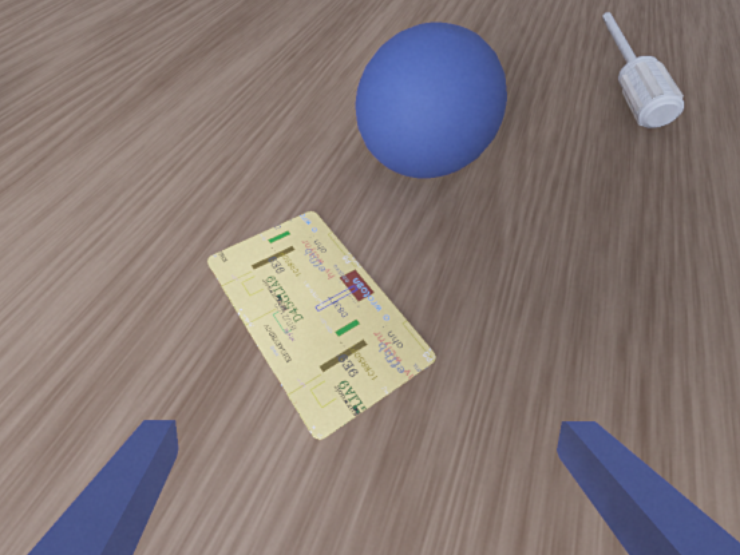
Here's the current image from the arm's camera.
sideways move needed to align with the card at (320,321)? [cm]
left 1.1
Is it an upward or downward move in the gripper's image to point at the point at (279,143)?
up
Sideways adjustment for the screwdriver at (645,84)? [cm]
right 17.5
What lateral offset do the fingertips have to make up to be aligned with the ball at (431,100)? [cm]
right 3.2
Lateral shift needed to align the end effector with the point at (724,135)? [cm]
right 22.6
State the distance between the gripper fingertips and the point at (361,479). [cm] Number only.
4.6
